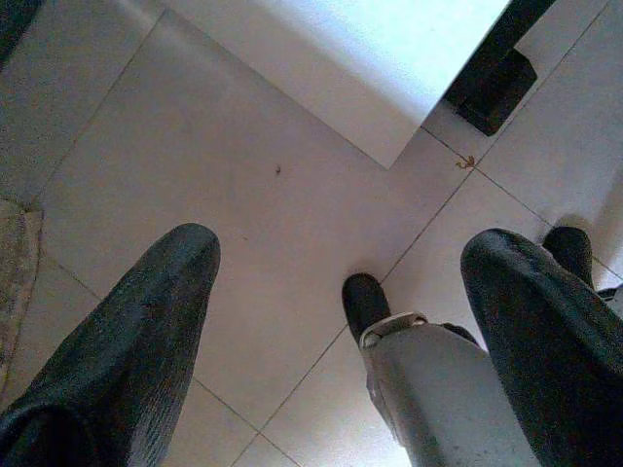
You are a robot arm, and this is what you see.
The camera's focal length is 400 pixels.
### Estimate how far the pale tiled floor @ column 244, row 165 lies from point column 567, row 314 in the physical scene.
about 61.3 cm

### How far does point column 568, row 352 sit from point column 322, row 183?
about 58.2 cm

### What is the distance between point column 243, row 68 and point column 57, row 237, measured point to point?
about 43.2 cm

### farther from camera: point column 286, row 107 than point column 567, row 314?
yes

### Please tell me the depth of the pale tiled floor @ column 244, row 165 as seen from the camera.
about 64.7 cm

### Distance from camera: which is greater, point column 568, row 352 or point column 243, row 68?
point column 243, row 68

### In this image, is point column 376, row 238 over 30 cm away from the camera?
yes

